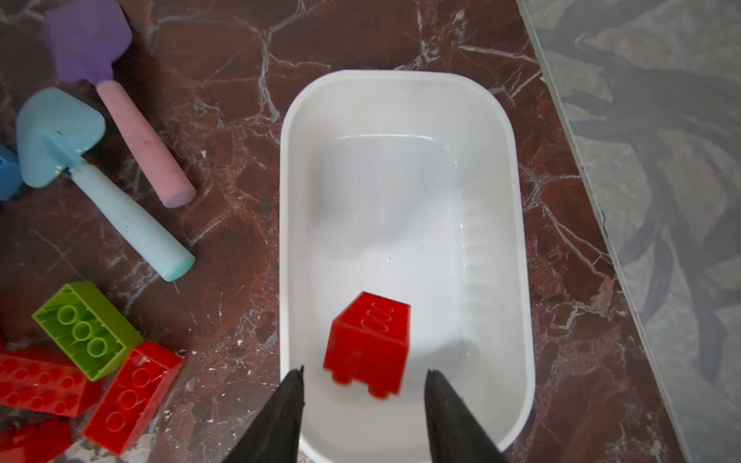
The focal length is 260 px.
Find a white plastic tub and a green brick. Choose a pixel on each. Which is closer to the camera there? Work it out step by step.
White plastic tub: pixel (402, 213), depth ≈ 23.6 cm
Green brick: pixel (78, 317), depth ≈ 19.8 cm
Depths: 19.8 < 23.6
Closer to the camera: green brick
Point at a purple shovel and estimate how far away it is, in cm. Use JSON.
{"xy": [86, 27], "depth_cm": 21.5}
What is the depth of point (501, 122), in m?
0.186
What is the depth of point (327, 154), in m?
0.232
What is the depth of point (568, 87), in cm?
30.2
